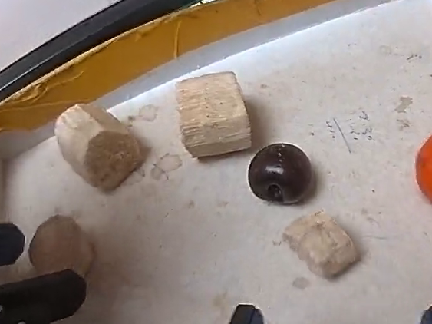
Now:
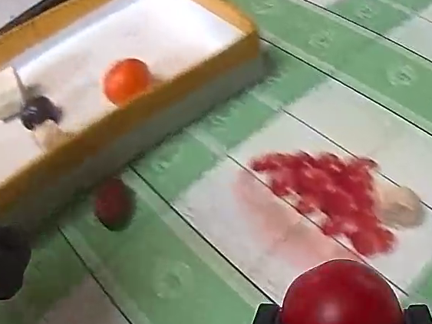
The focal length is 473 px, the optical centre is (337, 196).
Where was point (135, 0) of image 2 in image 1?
out of view
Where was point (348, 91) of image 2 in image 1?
out of view
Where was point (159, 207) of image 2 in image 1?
out of view
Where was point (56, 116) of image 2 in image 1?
[315, 186]
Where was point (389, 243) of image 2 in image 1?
out of view
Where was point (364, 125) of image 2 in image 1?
out of view
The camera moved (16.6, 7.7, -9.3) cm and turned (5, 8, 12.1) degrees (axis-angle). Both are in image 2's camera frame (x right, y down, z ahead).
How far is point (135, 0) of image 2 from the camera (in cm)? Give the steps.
Same point in image 1: out of view, so can't triangulate
Depth by eye ≈ 37.9 cm
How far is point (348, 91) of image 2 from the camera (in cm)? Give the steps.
Same point in image 1: out of view, so can't triangulate
Depth by eye ≈ 30.9 cm
